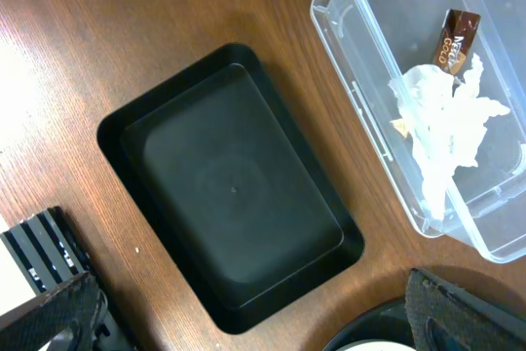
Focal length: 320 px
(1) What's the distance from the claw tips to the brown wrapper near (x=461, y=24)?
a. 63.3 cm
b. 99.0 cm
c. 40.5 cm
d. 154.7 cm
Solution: c
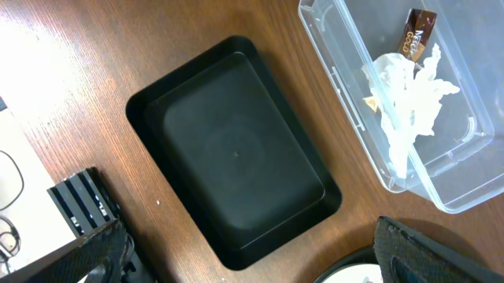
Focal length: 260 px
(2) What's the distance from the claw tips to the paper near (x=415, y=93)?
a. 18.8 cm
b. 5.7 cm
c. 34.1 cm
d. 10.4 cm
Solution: c
